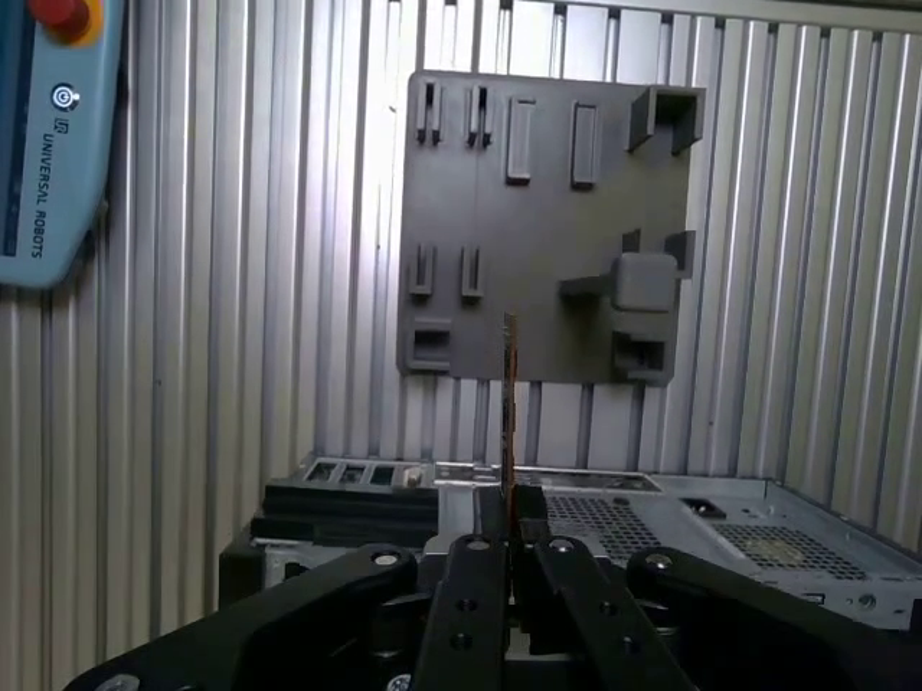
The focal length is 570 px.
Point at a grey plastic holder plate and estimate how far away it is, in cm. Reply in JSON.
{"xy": [533, 173], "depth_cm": 40.6}
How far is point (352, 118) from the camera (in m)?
0.406
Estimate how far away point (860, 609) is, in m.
0.271
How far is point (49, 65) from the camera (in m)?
0.354
